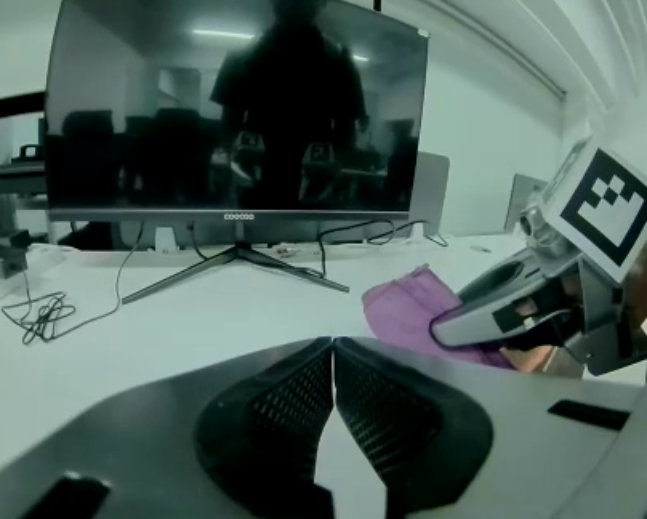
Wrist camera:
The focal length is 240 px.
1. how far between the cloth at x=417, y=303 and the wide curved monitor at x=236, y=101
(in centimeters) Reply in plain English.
That's roughly 32.7 cm.
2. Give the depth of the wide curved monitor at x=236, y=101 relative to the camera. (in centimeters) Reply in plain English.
27.1 cm.
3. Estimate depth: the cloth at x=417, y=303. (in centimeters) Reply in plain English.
Approximately 20.8 cm.
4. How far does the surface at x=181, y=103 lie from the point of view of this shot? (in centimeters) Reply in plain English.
25.0 cm.
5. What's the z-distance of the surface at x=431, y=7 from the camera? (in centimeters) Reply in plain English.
62.1 cm.
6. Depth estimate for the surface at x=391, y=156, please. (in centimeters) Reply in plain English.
Somewhere near 37.8 cm.
